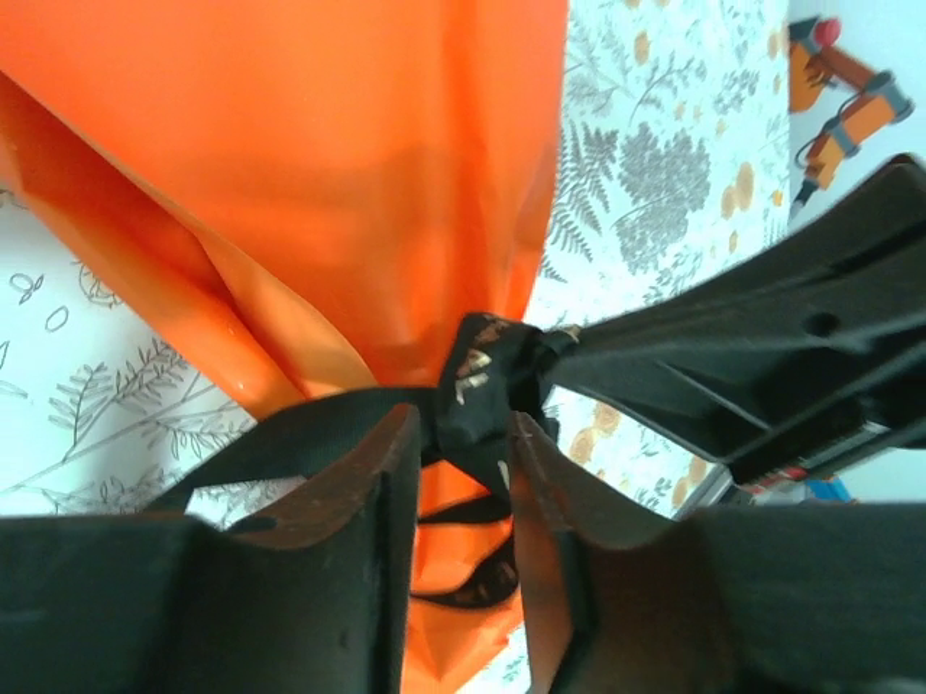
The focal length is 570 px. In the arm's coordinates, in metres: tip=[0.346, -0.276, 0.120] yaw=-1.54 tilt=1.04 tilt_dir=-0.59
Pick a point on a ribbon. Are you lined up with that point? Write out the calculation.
Ribbon: at (290, 448)
Where the gripper would land, going straight down: (363, 396)
Gap right in the image ≈ -0.021 m
Gap up in the image ≈ -0.015 m
Image right, in the arm's axes = (cos(yaw), sin(yaw)) = (cos(-1.54), sin(-1.54)) = (0.031, -1.000)
Image up, in the arm's axes = (-sin(yaw), cos(yaw)) = (1.000, 0.031)
Move = gap right × image right + gap up × image up = -0.021 × (0.031, -1.000) + (-0.015) × (1.000, 0.031) = (-0.016, 0.021) m
New position = tip + move = (0.346, -0.276) + (-0.016, 0.021) = (0.330, -0.255) m
Distance to move = √((-0.016)² + 0.021²) = 0.026 m
Lined up (within 0.02 m)? 0.026 ≥ 0.02, so no
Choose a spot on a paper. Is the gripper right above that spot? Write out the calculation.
Paper: at (333, 159)
Where the gripper would land, going straight down: (363, 396)
Gap right in the image ≈ 0.002 m
Gap up in the image ≈ 0.078 m
Image right, in the arm's axes = (cos(yaw), sin(yaw)) = (cos(-1.54), sin(-1.54)) = (0.031, -1.000)
Image up, in the arm's axes = (-sin(yaw), cos(yaw)) = (1.000, 0.031)
Move = gap right × image right + gap up × image up = 0.002 × (0.031, -1.000) + 0.078 × (1.000, 0.031) = (0.078, 0.000) m
New position = tip + move = (0.346, -0.276) + (0.078, 0.000) = (0.424, -0.276) m
Distance to move = √(0.078² + 0.000²) = 0.078 m
Lined up (within 0.02 m)? 0.078 ≥ 0.02, so no
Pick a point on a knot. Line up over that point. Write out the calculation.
Knot: at (479, 373)
Where the gripper would land, going straight down: (363, 396)
Gap right in the image ≈ 0.019 m
Gap up in the image ≈ 0.008 m
Image right, in the arm's axes = (cos(yaw), sin(yaw)) = (cos(-1.54), sin(-1.54)) = (0.031, -1.000)
Image up, in the arm's axes = (-sin(yaw), cos(yaw)) = (1.000, 0.031)
Move = gap right × image right + gap up × image up = 0.019 × (0.031, -1.000) + 0.008 × (1.000, 0.031) = (0.009, -0.019) m
New position = tip + move = (0.346, -0.276) + (0.009, -0.019) = (0.355, -0.295) m
Distance to move = √(0.009² + (-0.019)²) = 0.021 m
Lined up before moving (within 0.02 m)? 0.021 ≥ 0.02, so no
